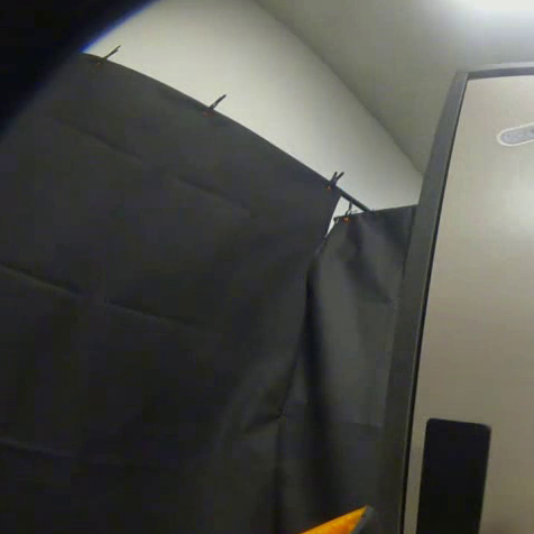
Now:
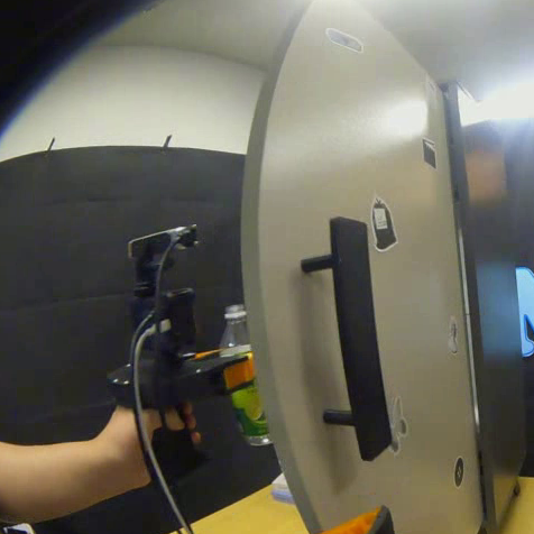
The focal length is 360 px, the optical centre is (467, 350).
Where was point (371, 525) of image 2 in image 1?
on the gripper
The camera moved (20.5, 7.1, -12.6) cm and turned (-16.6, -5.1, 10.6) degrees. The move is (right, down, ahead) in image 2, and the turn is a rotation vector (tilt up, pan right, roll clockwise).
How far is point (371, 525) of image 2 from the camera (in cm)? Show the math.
Match in image 1: it moves with the camera, so can't triangulate
Depth ≈ 12.8 cm
